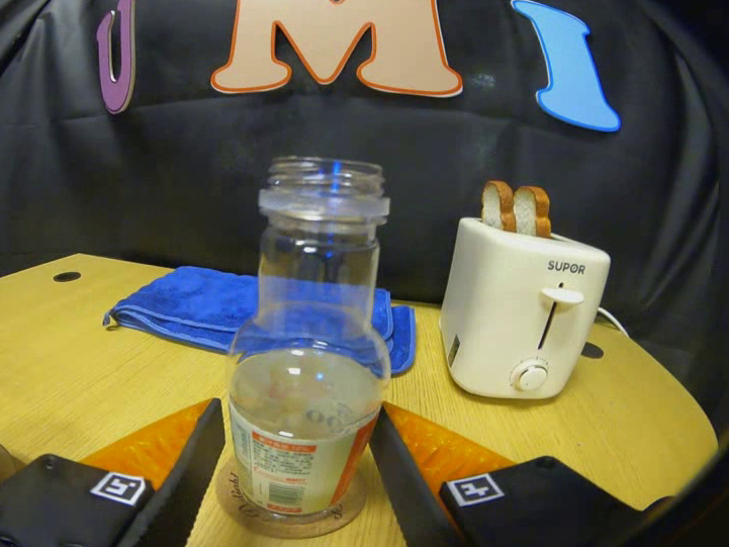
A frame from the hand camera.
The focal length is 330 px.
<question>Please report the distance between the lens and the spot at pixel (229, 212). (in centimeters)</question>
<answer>Its depth is about 47.2 centimeters.</answer>
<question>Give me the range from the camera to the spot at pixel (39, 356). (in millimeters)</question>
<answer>It's 197 millimeters away.</answer>
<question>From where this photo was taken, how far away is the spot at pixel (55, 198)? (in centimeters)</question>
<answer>Estimated at 47.9 centimeters.</answer>
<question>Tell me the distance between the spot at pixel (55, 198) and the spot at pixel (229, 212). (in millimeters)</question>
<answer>Approximately 516 millimeters.</answer>
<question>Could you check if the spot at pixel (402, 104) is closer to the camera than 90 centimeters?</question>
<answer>yep</answer>
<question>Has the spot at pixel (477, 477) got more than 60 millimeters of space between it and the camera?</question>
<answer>yep</answer>
